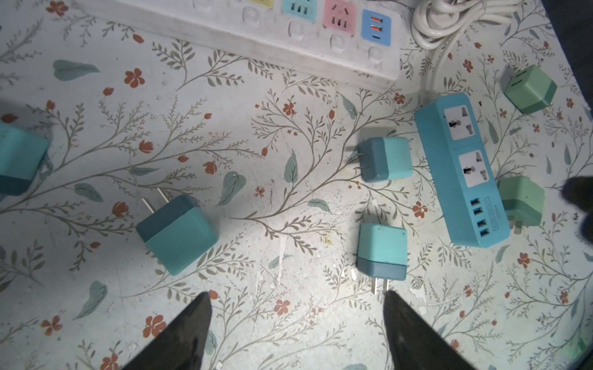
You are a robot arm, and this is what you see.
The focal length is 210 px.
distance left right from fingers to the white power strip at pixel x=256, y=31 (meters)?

0.034 m to the left

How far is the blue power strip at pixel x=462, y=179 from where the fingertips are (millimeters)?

224 mm

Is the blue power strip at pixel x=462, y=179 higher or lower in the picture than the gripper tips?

higher

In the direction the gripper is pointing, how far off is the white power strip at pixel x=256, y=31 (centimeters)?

16.5 cm

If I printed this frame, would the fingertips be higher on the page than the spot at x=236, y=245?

no

